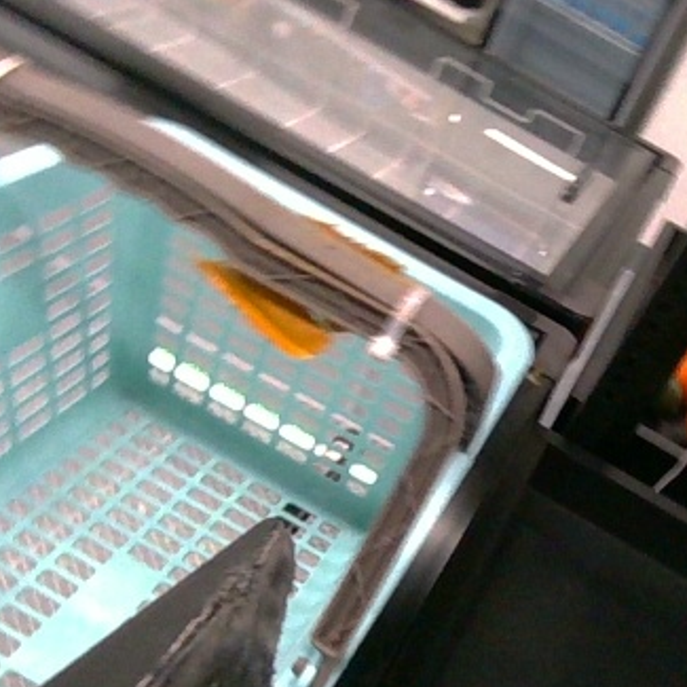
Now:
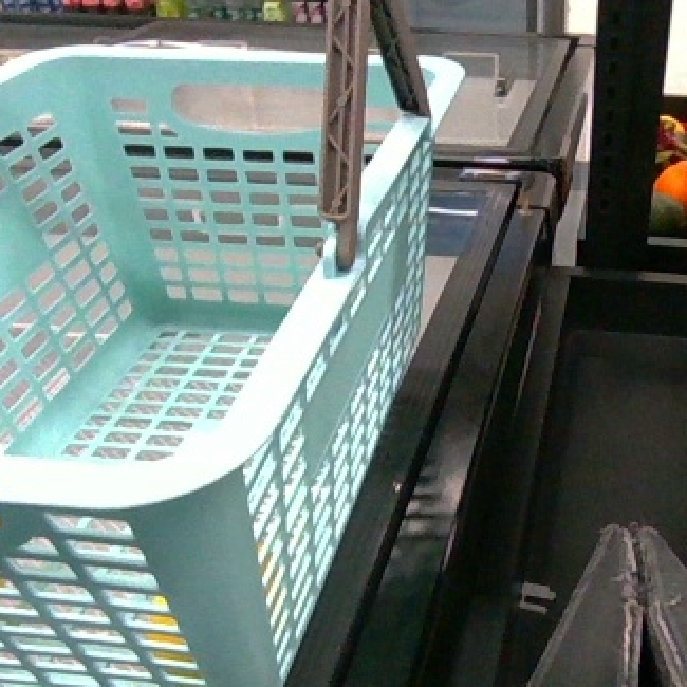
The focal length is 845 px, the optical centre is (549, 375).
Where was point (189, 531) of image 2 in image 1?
out of view
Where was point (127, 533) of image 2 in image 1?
out of view
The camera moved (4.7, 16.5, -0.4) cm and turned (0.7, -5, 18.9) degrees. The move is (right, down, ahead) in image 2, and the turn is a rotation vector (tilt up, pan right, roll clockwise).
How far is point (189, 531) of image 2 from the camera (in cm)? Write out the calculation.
Match in image 1: out of view, so can't triangulate
Depth by eye ≈ 26.2 cm
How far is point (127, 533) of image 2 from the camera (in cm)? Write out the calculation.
Match in image 1: out of view, so can't triangulate
Depth by eye ≈ 26.1 cm
